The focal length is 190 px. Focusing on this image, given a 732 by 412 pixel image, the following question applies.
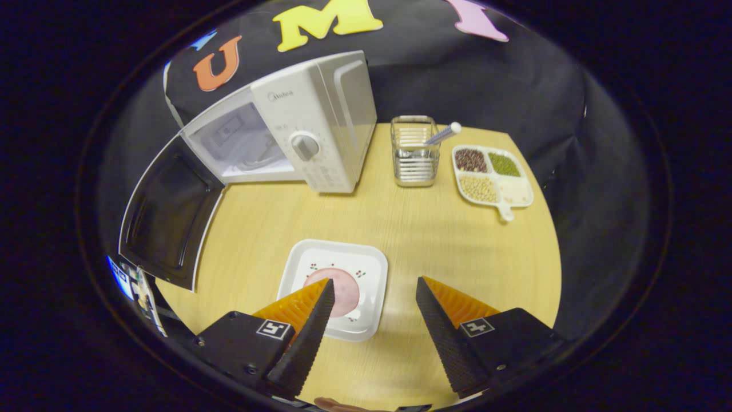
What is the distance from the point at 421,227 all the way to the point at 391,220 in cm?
4.8

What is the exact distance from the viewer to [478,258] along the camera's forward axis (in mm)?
216

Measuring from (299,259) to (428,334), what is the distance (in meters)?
0.22

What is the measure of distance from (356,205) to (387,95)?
0.40 m

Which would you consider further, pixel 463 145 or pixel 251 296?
pixel 463 145

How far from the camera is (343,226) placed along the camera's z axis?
0.29 metres

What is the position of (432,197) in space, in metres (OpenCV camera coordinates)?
(0.110, -0.025, 0.288)

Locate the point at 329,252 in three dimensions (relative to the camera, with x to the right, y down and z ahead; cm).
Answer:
(-5.4, 7.1, 25.8)

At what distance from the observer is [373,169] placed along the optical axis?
1.138 ft

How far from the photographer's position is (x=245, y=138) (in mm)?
388

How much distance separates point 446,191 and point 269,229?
12.90 inches

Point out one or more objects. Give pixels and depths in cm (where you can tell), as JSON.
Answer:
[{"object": "white square plate", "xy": [372, 284], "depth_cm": 22.4}, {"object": "white microwave", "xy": [320, 126], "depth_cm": 17.7}, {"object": "wire utensil holder", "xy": [415, 151]}]

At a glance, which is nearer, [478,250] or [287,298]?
[287,298]

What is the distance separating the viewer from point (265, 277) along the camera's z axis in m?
0.25

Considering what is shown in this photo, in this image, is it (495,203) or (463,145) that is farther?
(463,145)

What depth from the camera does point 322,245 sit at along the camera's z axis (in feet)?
0.85

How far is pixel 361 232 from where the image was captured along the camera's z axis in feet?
0.90

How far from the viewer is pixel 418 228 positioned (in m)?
0.26
